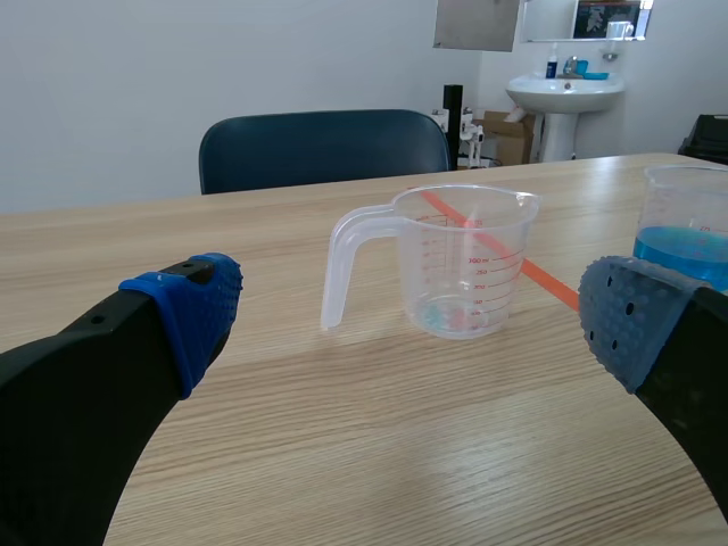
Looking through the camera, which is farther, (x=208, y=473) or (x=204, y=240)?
(x=204, y=240)

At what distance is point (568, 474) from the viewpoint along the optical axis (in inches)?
8.23

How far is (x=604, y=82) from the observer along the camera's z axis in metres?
2.319

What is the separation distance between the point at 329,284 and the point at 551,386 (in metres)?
0.151

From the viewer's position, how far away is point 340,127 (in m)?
0.801

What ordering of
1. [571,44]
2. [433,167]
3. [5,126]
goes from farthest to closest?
[571,44] → [5,126] → [433,167]

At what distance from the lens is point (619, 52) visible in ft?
7.508

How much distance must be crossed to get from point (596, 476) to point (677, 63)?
2.898 meters

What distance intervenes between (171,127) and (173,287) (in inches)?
63.86

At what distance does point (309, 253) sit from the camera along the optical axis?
0.438m

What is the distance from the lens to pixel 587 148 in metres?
2.477

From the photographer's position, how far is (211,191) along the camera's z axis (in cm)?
71.5

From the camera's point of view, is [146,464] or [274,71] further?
[274,71]

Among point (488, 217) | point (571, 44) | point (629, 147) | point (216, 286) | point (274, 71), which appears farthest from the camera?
point (629, 147)

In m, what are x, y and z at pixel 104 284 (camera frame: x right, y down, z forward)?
(-0.226, 0.003, 0.381)

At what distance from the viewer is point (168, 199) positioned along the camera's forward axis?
59.0 cm

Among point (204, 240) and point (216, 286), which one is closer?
point (216, 286)

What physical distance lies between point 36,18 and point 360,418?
156.0 centimetres

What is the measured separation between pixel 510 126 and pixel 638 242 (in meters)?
2.275

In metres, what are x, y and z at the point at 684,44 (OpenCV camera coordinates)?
(1.642, -1.228, 2.299)

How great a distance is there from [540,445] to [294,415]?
13.0 cm

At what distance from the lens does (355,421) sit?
0.241 m

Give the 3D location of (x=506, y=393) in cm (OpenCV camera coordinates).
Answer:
(8.1, 6.5, 26.0)
